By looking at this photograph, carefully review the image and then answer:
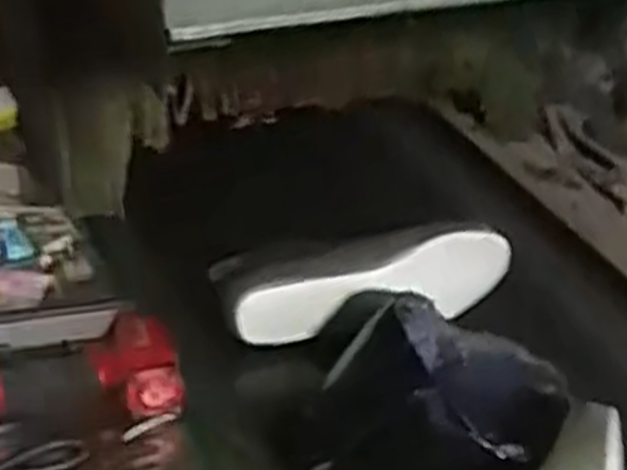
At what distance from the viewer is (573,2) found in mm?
1146

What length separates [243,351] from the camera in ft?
3.208

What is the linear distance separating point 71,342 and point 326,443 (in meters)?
0.285

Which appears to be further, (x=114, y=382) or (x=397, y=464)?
(x=114, y=382)

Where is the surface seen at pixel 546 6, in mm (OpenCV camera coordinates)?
(262, -256, 1111)

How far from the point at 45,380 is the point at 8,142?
0.926 m

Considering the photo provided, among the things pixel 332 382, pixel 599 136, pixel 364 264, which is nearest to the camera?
pixel 332 382

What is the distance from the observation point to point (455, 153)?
1.115 meters

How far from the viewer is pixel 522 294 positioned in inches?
39.26

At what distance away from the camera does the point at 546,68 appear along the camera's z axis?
1246 millimetres

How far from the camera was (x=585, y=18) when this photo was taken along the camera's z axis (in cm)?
120.1

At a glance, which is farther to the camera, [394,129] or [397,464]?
[394,129]

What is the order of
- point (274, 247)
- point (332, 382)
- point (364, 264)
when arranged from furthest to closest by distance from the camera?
point (274, 247)
point (364, 264)
point (332, 382)

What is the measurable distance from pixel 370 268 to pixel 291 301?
0.265 feet

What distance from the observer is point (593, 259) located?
924mm

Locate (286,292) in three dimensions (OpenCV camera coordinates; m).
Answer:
(-0.025, 0.054, 0.926)

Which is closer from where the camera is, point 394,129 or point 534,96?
point 394,129

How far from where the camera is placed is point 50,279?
104.8 centimetres

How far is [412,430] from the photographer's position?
707mm

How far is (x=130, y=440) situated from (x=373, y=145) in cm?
44.6

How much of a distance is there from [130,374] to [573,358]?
0.435 meters

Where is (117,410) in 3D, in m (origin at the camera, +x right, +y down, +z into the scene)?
(-0.157, 0.141, 0.798)

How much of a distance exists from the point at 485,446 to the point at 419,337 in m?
0.184
